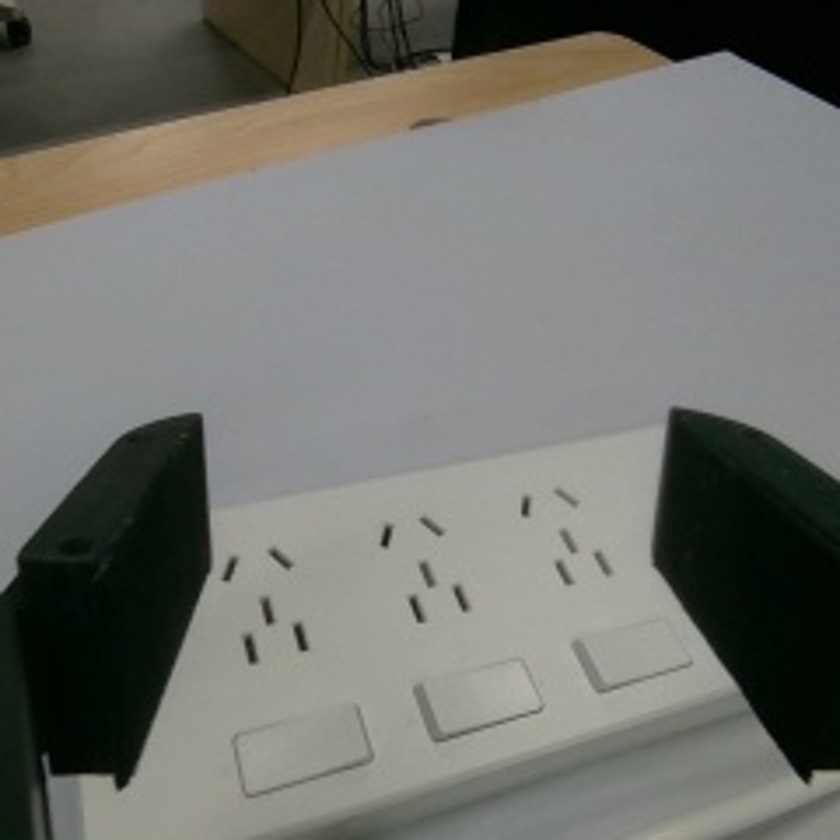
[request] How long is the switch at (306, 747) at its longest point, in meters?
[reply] ~0.03 m
